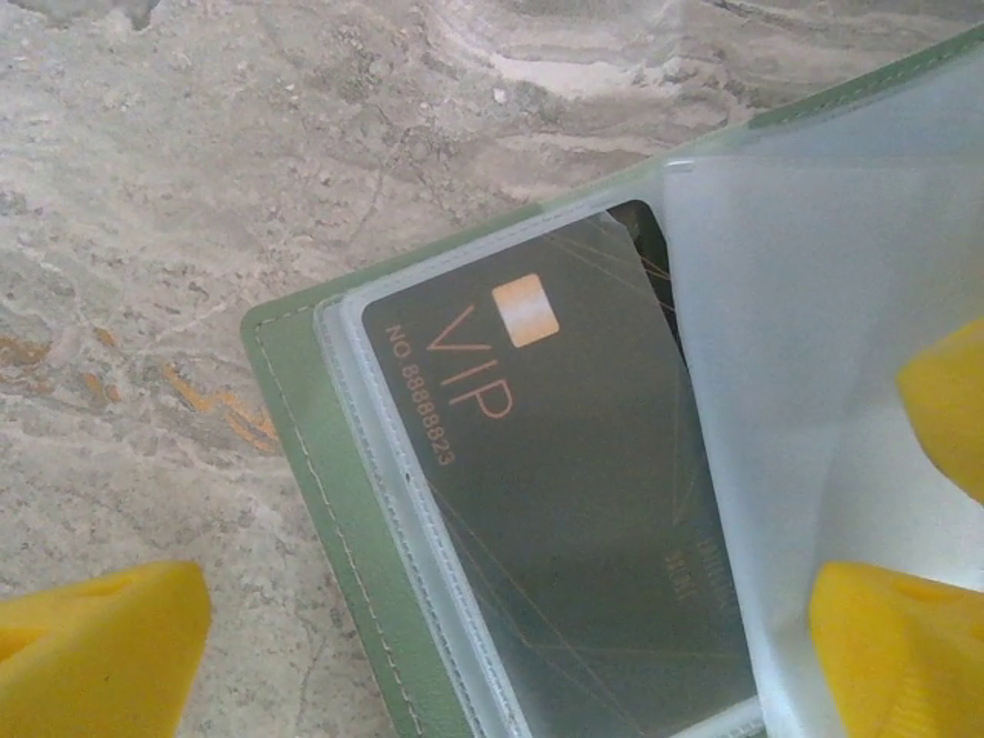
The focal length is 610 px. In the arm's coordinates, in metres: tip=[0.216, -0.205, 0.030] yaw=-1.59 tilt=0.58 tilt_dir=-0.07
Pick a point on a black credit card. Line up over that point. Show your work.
Black credit card: at (569, 462)
Going straight down, the gripper lands at: (506, 587)
Gap right in the image ~ 0.011 m
Gap up in the image ~ 0.020 m
Image right, in the arm's axes = (cos(yaw), sin(yaw)) = (cos(-1.59), sin(-1.59)) = (-0.019, -1.000)
Image up, in the arm's axes = (-sin(yaw), cos(yaw)) = (1.000, -0.019)
Move = gap right * image right + gap up * image up = 0.011 * (-0.019, -1.000) + 0.020 * (1.000, -0.019) = (0.020, -0.011) m
New position = tip + move = (0.216, -0.205) + (0.020, -0.011) = (0.236, -0.216) m
Distance to move = sqrt(0.020**2 + (-0.011)**2) = 0.023 m
Lined up before the move (within 0.02 m)? 0.023 >= 0.02, so no
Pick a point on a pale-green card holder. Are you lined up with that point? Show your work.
Pale-green card holder: at (308, 462)
Going straight down, the gripper lands at: (506, 587)
Gap right in the image ~ -0.034 m
Gap up in the image ~ 0.020 m
Image right, in the arm's axes = (cos(yaw), sin(yaw)) = (cos(-1.59), sin(-1.59)) = (-0.019, -1.000)
Image up, in the arm's axes = (-sin(yaw), cos(yaw)) = (1.000, -0.019)
Move = gap right * image right + gap up * image up = -0.034 * (-0.019, -1.000) + 0.020 * (1.000, -0.019) = (0.021, 0.034) m
New position = tip + move = (0.216, -0.205) + (0.021, 0.034) = (0.237, -0.171) m
Distance to move = sqrt(0.021**2 + 0.034**2) = 0.040 m
Lined up (within 0.02 m)? 0.040 >= 0.02, so no
